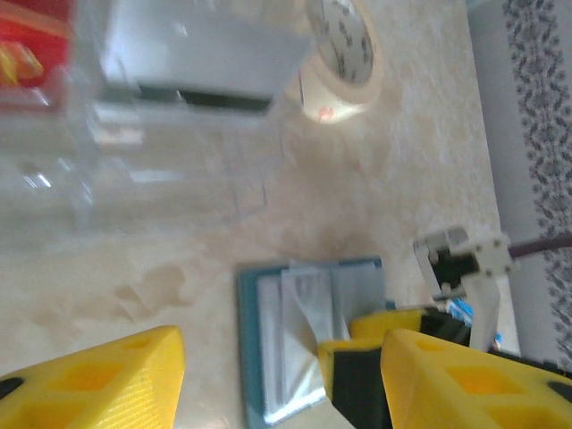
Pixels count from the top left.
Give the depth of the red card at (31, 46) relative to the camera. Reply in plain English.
I'd say 109 millimetres.
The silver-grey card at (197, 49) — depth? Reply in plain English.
138 millimetres, roughly.
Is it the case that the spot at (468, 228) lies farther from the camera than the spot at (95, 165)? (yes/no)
Yes
